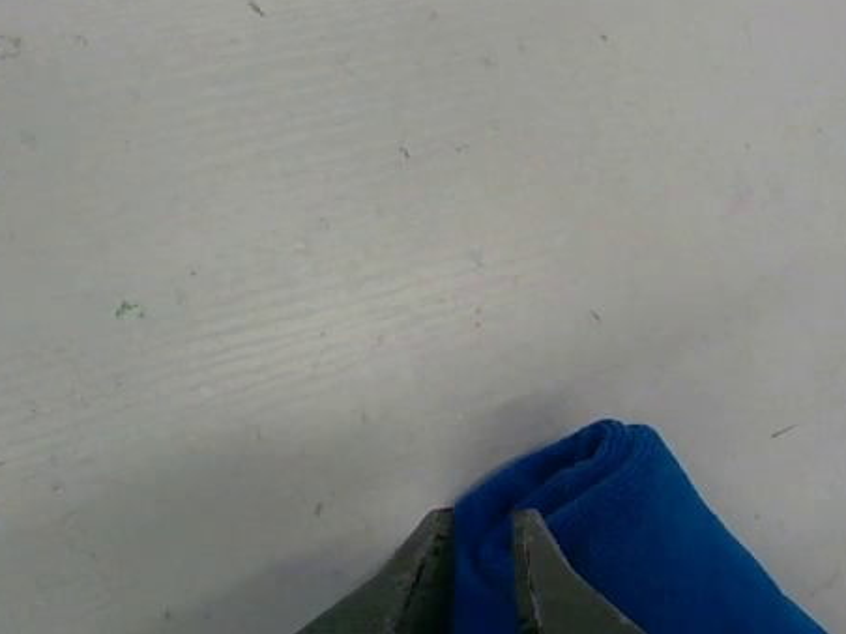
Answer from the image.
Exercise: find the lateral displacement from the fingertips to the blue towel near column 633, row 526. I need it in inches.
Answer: 1.6 in to the right
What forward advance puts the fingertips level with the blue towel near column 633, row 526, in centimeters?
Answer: 3.4 cm
